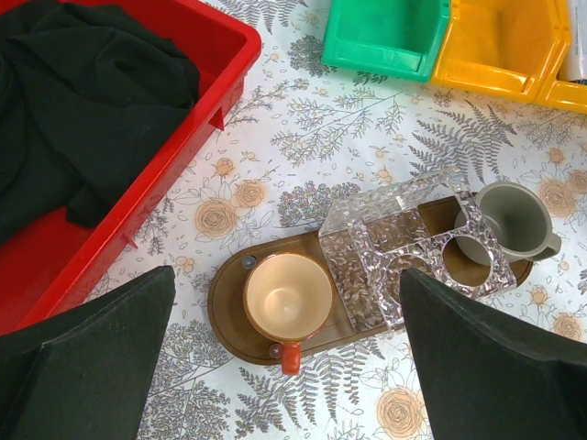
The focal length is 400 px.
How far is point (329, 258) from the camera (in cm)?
34.2
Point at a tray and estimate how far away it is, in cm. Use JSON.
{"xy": [244, 343], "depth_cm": 31.3}
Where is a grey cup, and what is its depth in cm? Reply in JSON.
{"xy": [516, 217], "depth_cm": 34.8}
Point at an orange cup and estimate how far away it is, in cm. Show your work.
Position in the image: (290, 286)
Opposite edges: (266, 336), (311, 258)
Span in pixels = √((311 - 266)² + (336 - 258)²) = 90 px
Real span ≈ 6.3 cm
Distance = focal length · real span / span in pixels = 400 · 6.3 / 90 = 28.0 cm
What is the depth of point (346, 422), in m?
0.325
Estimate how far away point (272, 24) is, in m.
0.473
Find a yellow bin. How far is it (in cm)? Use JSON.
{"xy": [501, 49], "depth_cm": 49.1}
